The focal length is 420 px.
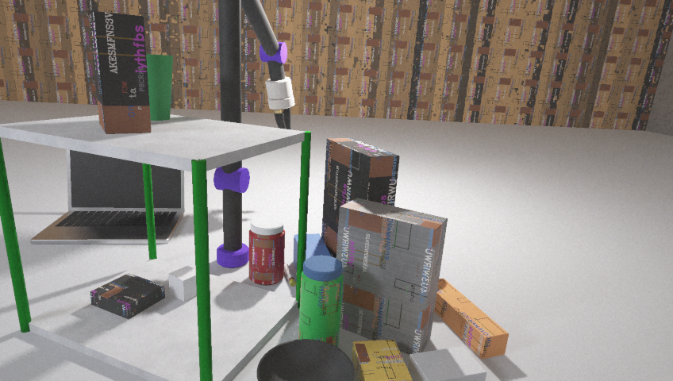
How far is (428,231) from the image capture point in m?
0.60

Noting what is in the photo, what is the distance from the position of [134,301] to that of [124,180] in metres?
0.56

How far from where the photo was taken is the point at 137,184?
45.47 inches

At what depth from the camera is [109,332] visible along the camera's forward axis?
64.9cm

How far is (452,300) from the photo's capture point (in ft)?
2.47

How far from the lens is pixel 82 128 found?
1.945 feet

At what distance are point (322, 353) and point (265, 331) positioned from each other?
11.0cm

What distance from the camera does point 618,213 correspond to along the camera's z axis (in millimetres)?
1457

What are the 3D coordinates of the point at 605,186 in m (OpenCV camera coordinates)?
(1.163, -0.015, 1.811)

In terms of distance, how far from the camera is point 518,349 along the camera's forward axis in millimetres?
694

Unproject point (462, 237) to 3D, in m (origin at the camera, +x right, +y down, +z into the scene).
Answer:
(0.345, 0.130, 1.151)

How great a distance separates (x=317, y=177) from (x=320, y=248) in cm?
81.9

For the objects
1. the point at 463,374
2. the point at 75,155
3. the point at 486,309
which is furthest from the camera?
the point at 75,155

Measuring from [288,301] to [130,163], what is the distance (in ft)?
2.19

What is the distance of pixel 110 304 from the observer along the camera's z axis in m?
0.69

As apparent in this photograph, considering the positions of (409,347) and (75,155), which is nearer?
(409,347)

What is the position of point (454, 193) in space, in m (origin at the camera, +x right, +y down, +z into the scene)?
(0.441, 0.010, 1.571)

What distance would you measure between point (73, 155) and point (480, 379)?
111.0 centimetres

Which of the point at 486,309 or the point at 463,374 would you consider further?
the point at 486,309

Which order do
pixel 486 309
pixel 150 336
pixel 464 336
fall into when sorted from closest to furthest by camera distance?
pixel 150 336 → pixel 464 336 → pixel 486 309

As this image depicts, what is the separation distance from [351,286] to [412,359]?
144 mm

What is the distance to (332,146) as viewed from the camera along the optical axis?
855mm

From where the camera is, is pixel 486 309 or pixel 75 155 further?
pixel 75 155
